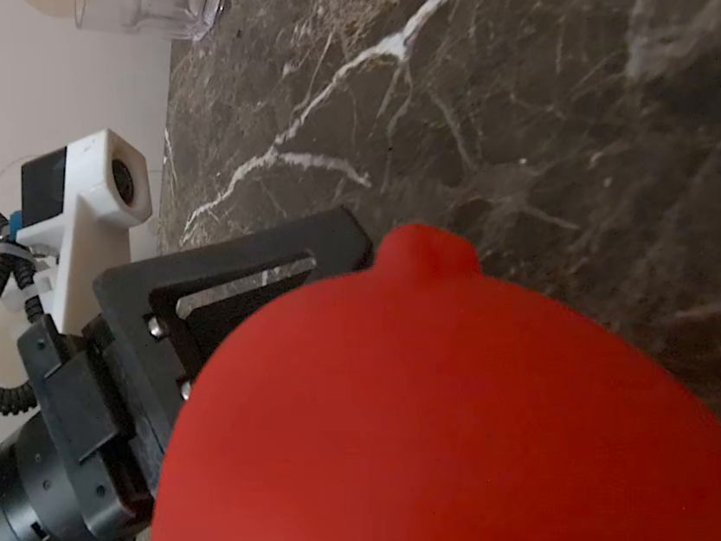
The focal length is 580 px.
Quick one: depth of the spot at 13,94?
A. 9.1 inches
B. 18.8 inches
B. 18.8 inches
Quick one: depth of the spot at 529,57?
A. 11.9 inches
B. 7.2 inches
B. 7.2 inches
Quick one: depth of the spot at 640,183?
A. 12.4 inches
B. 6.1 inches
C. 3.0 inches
B. 6.1 inches
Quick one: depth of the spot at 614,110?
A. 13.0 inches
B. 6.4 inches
B. 6.4 inches
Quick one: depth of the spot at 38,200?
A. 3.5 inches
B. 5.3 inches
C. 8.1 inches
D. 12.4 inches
C. 8.1 inches
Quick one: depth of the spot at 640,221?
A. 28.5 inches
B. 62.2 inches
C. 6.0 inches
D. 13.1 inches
C. 6.0 inches
